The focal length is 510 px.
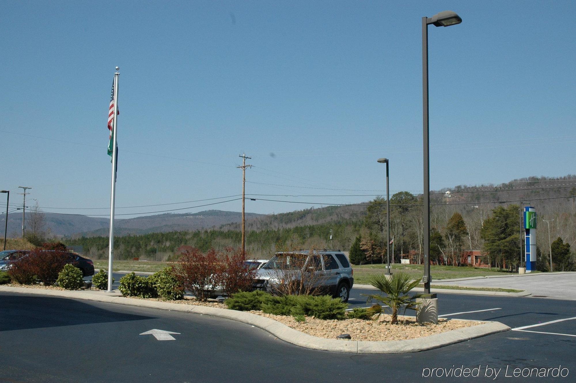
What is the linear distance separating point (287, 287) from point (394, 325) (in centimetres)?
362

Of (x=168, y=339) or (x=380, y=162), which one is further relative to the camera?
(x=380, y=162)

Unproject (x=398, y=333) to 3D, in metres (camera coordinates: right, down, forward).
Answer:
(2.25, 2.89, 10.36)

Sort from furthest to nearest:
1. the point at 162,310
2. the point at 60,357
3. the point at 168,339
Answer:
1. the point at 162,310
2. the point at 168,339
3. the point at 60,357

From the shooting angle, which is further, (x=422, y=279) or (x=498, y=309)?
(x=498, y=309)

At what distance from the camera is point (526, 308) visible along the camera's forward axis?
1686 centimetres

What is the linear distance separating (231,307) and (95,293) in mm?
6809

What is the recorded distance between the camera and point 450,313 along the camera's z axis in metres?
14.8

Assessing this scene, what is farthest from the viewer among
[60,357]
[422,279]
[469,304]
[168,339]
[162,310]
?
[469,304]

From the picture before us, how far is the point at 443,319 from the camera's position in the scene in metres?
12.2

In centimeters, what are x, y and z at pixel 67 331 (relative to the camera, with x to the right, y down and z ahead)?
(-467, 297, 1080)

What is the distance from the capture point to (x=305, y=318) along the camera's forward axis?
11773mm

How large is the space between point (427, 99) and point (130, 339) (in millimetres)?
8680

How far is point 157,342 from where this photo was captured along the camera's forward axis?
975cm

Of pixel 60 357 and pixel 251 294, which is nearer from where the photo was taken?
pixel 60 357

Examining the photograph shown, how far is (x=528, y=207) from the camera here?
53375 mm

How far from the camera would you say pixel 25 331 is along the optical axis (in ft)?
35.0

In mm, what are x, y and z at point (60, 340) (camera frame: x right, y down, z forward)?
(-4378, 2861, 9812)

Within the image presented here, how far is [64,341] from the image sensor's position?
9.68 m

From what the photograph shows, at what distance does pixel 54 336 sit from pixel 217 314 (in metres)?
4.36

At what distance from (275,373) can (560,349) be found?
5647mm

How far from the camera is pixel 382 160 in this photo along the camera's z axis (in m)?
30.2

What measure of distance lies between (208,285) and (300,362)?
7657 millimetres
